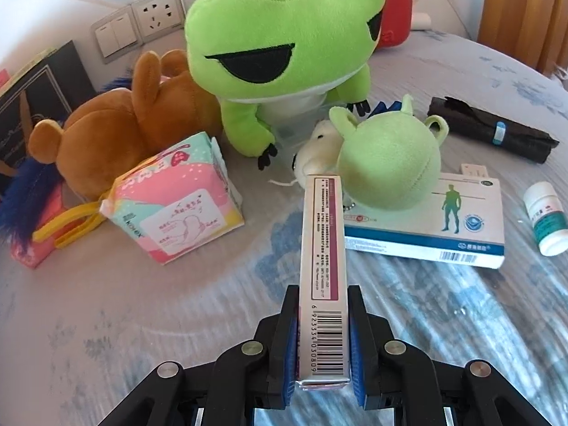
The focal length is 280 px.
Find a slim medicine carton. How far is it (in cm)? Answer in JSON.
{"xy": [322, 241], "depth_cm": 11.9}
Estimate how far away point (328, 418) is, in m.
0.14
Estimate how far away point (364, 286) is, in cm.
18.7
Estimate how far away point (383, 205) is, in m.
0.16
